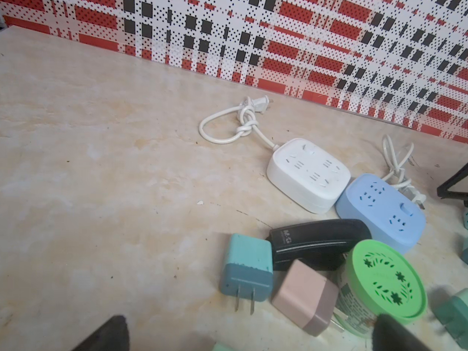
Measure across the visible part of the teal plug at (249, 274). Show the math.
Actual size ~ 4.2 cm
Edge pixels: (223, 269), (273, 280)
Size in pixels = sqrt((273 - 223)**2 + (280 - 269)**2) = 51 px
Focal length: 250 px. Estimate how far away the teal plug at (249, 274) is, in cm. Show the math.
Depth = focal length * actual size / size in pixels = 250 * 4.2 / 51 = 20.6 cm
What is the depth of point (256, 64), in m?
0.557
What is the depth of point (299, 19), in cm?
50.3
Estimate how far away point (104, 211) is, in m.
0.235
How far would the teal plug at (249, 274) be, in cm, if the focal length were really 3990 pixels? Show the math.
Depth = focal length * actual size / size in pixels = 3990 * 4.2 / 51 = 328.6 cm
